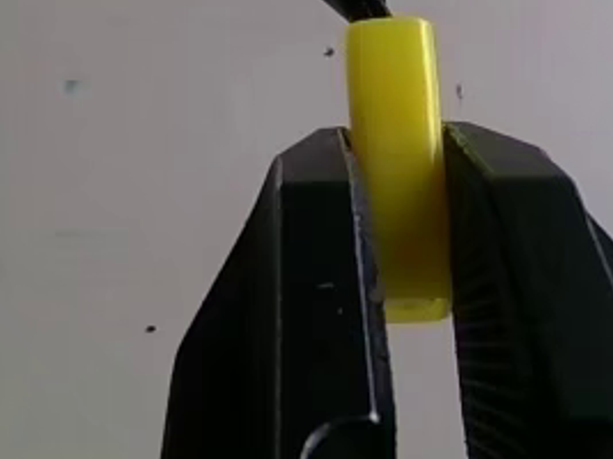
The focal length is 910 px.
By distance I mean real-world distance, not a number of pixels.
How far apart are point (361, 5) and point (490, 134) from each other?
3.9 cm

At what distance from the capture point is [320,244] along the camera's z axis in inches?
2.86

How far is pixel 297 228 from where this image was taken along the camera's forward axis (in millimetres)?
74

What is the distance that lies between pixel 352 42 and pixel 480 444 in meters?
0.046

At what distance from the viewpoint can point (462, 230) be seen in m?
0.087

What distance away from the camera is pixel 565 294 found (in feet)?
0.223

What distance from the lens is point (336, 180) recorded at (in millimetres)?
81

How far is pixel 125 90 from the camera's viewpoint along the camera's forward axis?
0.226 meters

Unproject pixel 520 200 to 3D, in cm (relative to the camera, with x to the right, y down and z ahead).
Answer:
(1.8, -0.3, 7.6)

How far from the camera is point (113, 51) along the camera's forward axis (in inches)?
9.08

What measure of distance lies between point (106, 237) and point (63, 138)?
2.9 cm

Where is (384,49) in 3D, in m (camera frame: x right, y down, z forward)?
(0.009, -0.020, 0.099)

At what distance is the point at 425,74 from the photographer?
0.098m

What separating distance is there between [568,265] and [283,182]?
2.5cm

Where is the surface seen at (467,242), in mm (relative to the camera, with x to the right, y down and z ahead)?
(15, 1, 84)

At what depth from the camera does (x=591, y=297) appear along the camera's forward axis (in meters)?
0.068
